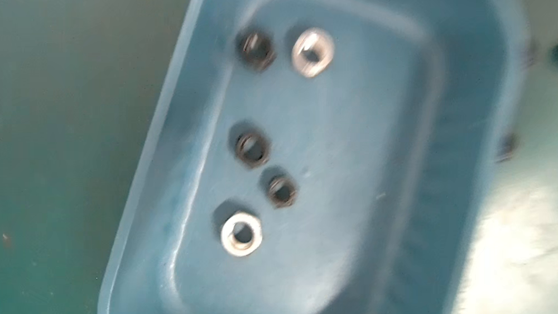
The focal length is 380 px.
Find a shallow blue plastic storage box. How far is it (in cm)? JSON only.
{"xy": [452, 169], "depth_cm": 20.8}
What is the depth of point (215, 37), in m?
0.217
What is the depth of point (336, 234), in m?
0.241
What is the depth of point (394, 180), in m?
0.244
